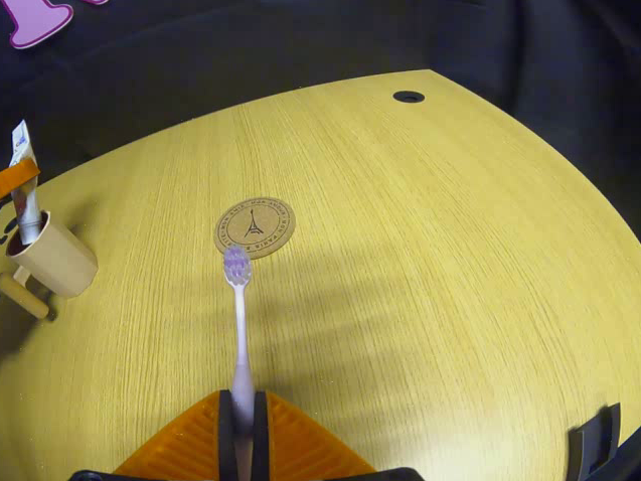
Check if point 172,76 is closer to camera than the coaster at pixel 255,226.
Nope

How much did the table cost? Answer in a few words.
Can't tell from the photo

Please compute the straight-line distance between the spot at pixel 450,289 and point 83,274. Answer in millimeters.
Somewhere around 398 mm.

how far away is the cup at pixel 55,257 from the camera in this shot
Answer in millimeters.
The camera is 268 mm from the cup at pixel 55,257.

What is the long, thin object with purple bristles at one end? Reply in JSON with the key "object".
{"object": "toothbrush"}

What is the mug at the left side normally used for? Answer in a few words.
Holding drinks

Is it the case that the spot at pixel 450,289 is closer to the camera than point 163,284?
Yep

